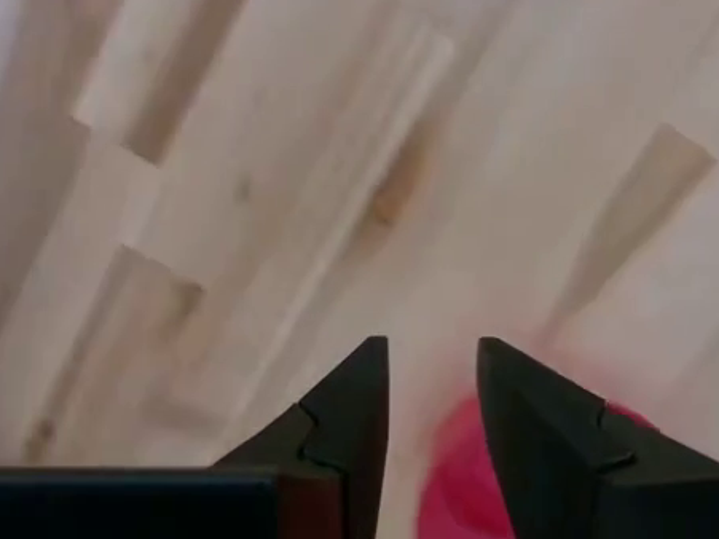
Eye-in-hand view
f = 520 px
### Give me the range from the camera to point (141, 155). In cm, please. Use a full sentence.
The camera is separated from point (141, 155) by 24.2 cm.

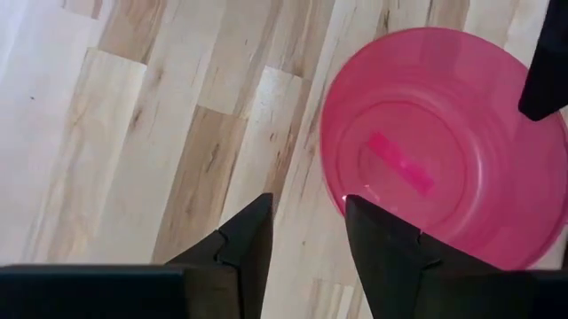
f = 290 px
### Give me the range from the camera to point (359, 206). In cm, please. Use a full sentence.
The camera is separated from point (359, 206) by 9.3 cm.

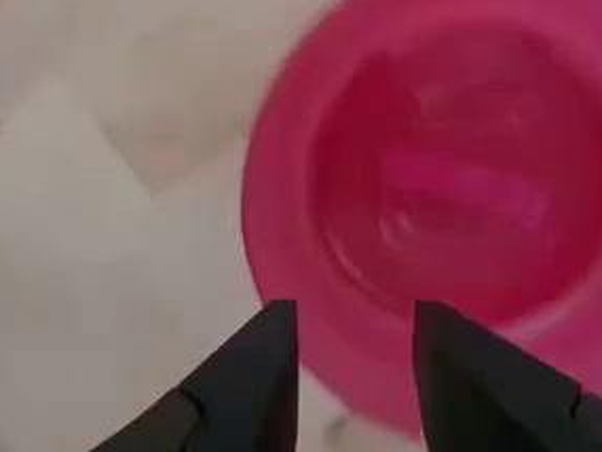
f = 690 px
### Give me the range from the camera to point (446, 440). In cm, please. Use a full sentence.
The camera is separated from point (446, 440) by 8.5 cm.

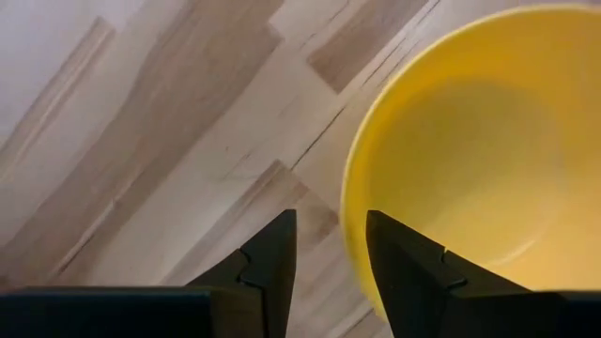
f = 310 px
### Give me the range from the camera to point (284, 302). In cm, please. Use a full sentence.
The camera is separated from point (284, 302) by 8.2 cm.

